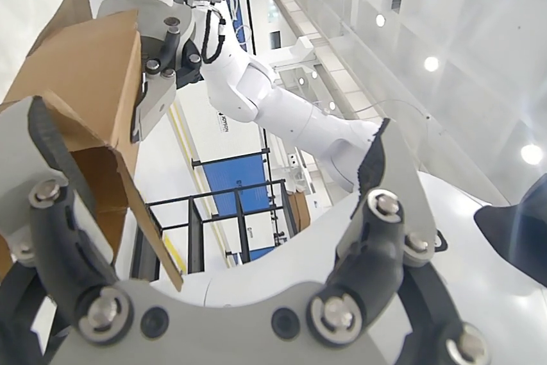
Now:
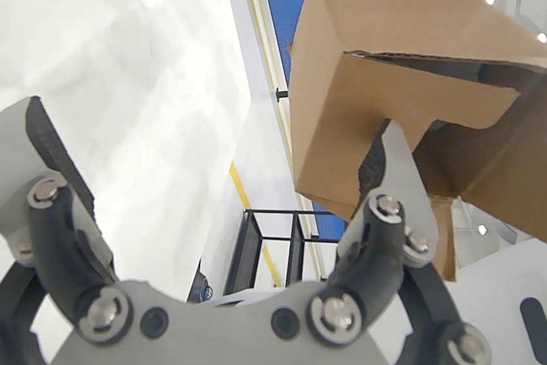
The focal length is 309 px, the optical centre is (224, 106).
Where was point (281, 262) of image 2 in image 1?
[183, 248]
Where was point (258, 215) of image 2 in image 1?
[155, 208]
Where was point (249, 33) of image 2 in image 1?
hidden
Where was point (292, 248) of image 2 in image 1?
[191, 231]
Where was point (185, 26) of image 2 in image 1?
[11, 18]
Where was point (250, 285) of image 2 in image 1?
[155, 278]
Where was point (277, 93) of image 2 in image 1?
hidden
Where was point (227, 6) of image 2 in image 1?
out of view
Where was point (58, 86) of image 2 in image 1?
out of view
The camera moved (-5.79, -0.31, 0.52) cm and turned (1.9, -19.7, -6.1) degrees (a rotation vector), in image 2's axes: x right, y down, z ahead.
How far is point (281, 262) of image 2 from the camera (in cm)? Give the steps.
Match in image 1: (183, 248)
Lens distortion: small
Corrected for the turn = (183, 248) rotated by (-1.9, 19.7, 6.1) degrees = (274, 262)
Disparity in x = 274 - 281 = -7 px, too small to triangulate
Depth by eye ≈ 296.5 cm
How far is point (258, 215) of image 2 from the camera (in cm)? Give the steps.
Match in image 1: (155, 208)
Lens distortion: small
Corrected for the turn = (155, 208) rotated by (-1.9, 19.7, 6.1) degrees = (251, 215)
Disparity in x = 251 - 258 = -7 px, too small to triangulate
Depth by eye ≈ 252.3 cm
